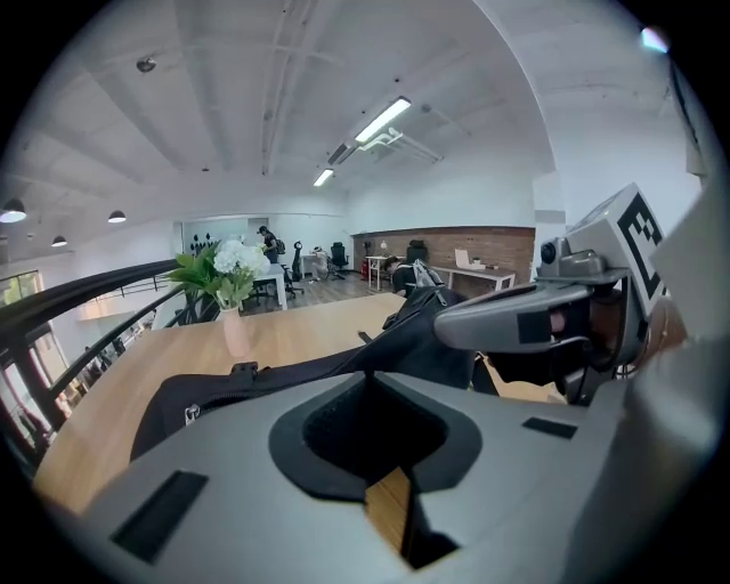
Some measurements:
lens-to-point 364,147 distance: 2.5 metres
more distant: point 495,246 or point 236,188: point 236,188
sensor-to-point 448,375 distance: 0.2 metres
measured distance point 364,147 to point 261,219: 3.9 metres
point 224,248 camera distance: 0.3 metres
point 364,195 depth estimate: 4.8 metres
